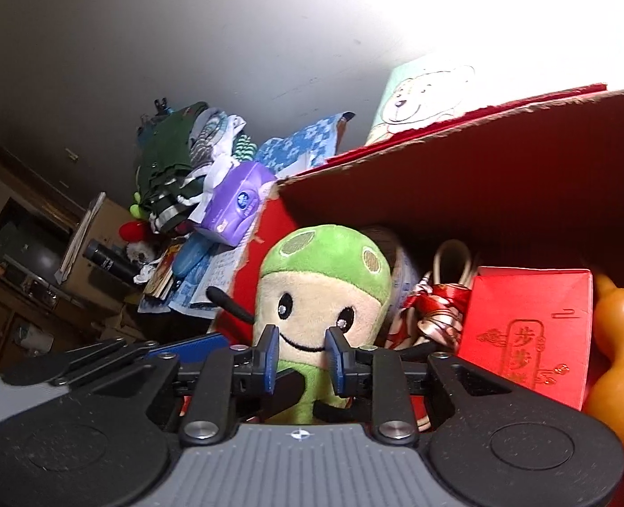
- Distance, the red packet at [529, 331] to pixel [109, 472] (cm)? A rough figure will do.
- roughly 19 cm
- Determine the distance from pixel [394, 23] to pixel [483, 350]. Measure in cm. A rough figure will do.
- roughly 53 cm
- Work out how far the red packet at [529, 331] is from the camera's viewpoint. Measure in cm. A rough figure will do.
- roughly 15 cm
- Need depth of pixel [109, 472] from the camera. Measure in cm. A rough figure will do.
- roughly 4 cm
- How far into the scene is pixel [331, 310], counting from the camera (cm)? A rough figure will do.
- roughly 16 cm
